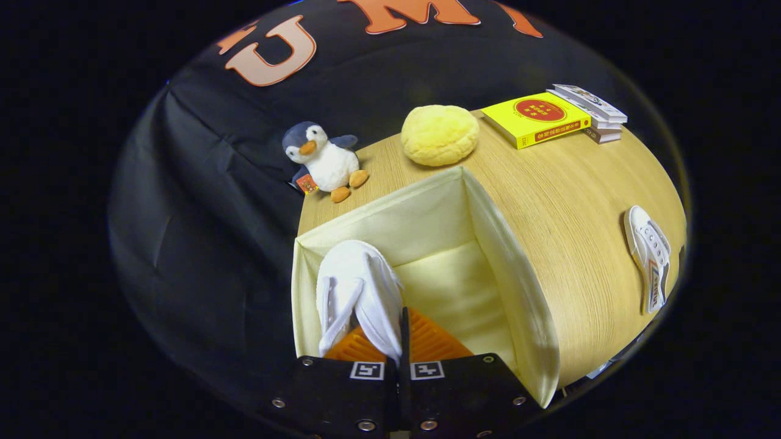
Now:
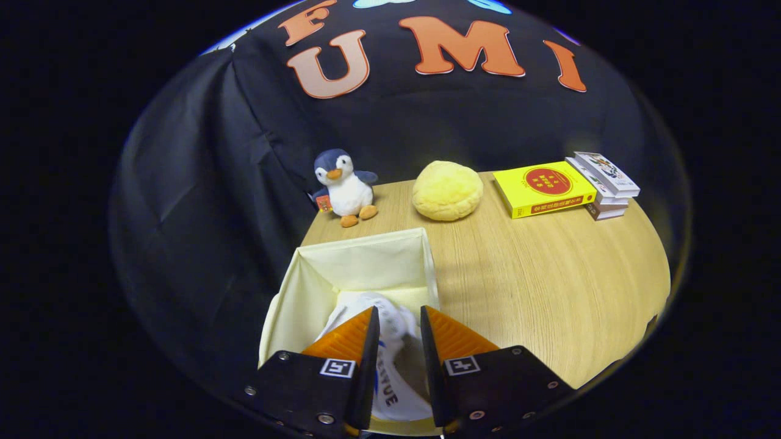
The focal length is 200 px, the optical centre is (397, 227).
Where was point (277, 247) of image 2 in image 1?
[276, 248]
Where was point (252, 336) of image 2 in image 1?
[288, 349]
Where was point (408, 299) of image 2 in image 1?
[445, 266]
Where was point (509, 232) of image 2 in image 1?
[520, 163]
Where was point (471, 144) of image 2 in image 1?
[445, 88]
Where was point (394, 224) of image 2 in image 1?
[391, 183]
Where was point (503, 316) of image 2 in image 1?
[549, 257]
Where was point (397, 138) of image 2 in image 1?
[364, 98]
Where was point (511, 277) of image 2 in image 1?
[543, 212]
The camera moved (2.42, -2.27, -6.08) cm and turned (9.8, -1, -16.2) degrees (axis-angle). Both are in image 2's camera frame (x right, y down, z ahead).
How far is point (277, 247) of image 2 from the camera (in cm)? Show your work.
In image 1: (276, 248)
Lens distortion: too large to triangulate
Depth ≈ 78.5 cm
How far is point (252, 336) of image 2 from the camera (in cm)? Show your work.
In image 1: (288, 349)
Lens distortion: too large to triangulate
Depth ≈ 52.8 cm
